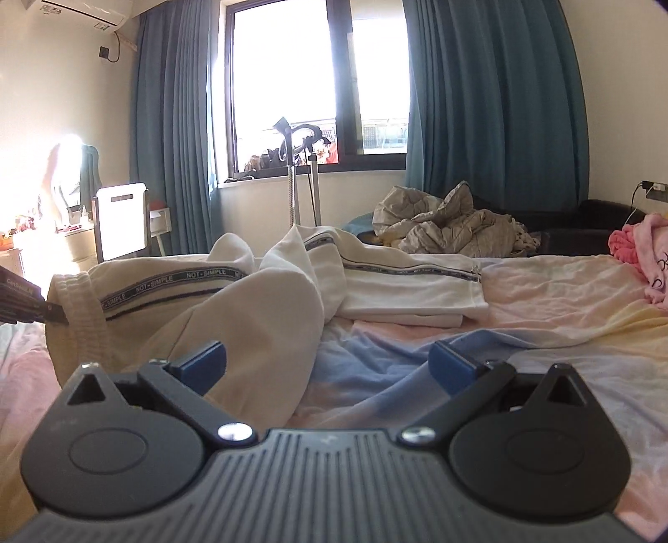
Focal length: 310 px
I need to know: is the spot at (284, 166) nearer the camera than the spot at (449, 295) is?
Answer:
no
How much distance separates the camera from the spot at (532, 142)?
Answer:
1.44 m
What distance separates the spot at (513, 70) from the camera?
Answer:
1.32 m
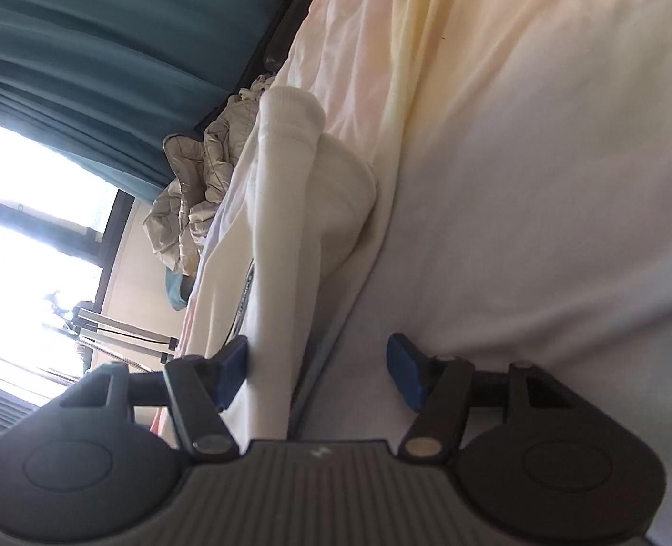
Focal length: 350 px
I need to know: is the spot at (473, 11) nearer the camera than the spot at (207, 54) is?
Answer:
yes
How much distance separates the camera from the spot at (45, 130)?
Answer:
1.04 m
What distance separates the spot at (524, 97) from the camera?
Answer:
0.12 m
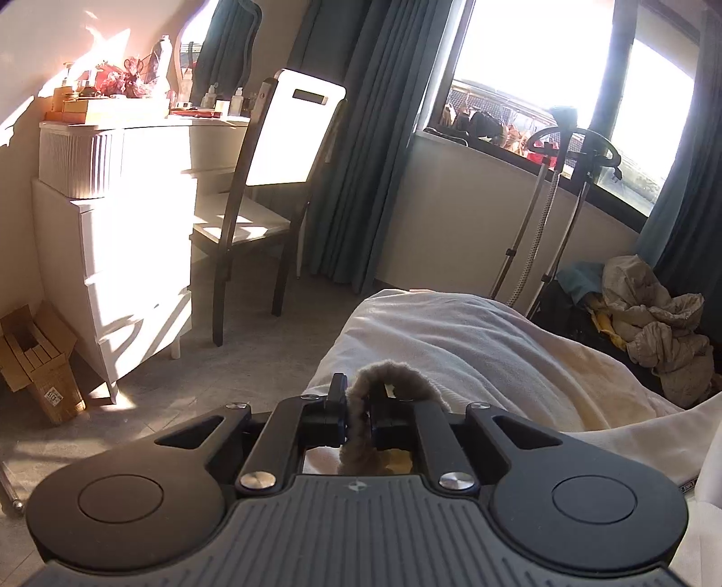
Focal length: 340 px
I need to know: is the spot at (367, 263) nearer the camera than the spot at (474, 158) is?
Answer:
no
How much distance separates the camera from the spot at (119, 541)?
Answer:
0.04 m
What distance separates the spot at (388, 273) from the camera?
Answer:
1.70 m
